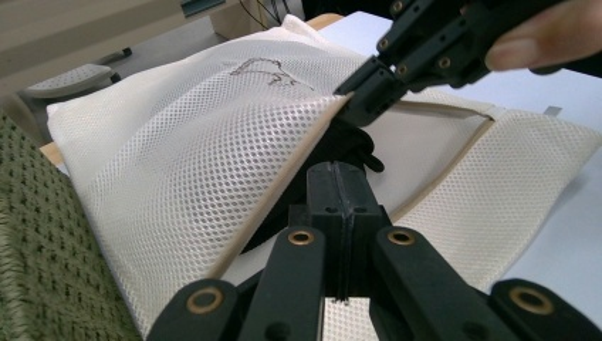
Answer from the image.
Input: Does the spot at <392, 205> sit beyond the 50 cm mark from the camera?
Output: no
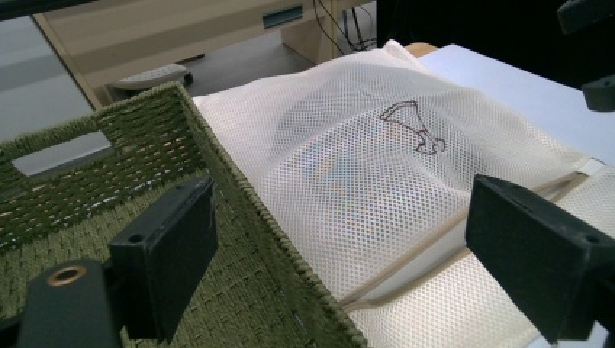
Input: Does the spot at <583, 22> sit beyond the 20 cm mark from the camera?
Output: yes
